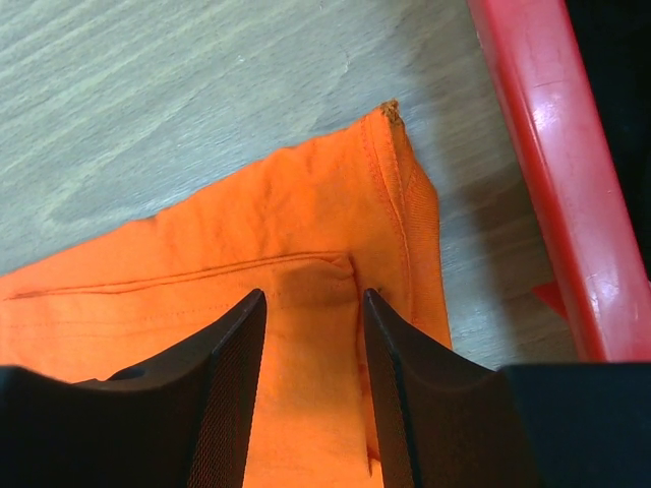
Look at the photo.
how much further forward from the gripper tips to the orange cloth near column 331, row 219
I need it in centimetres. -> 2.7 cm
